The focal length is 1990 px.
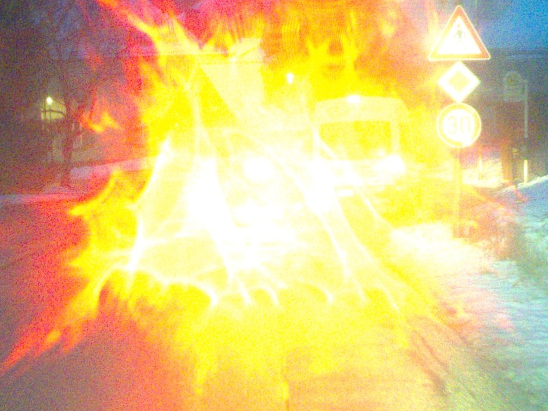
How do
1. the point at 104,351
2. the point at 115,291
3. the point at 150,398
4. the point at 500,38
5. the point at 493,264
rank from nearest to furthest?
the point at 150,398, the point at 104,351, the point at 115,291, the point at 493,264, the point at 500,38

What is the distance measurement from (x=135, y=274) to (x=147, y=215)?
0.66 meters

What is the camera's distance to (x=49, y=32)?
7447 centimetres

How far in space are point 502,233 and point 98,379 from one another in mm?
13818

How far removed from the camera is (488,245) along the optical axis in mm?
26724

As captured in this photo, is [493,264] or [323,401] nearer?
[323,401]

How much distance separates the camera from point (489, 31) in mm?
26773

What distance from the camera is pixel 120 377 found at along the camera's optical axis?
43.5 feet

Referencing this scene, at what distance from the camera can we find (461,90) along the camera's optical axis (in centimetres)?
2682

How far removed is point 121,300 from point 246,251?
1453 mm

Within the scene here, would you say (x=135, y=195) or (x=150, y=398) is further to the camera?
(x=135, y=195)

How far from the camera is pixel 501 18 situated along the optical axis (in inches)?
1056

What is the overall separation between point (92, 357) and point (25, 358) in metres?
0.56

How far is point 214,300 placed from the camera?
2183 cm

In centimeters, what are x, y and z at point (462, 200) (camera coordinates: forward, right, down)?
(2692, 255, -7)

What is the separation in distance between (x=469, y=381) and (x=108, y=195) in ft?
24.1

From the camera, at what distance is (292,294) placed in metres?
21.9

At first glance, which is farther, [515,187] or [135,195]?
[515,187]

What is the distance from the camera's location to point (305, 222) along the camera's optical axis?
2178 cm

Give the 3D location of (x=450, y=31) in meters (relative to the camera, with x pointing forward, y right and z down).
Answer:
(26.80, 2.37, -2.32)

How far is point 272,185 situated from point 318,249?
2.81 ft

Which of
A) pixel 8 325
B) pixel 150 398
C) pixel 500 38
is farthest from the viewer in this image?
pixel 500 38

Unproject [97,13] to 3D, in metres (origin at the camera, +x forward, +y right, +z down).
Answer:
(63.46, -5.62, -6.07)
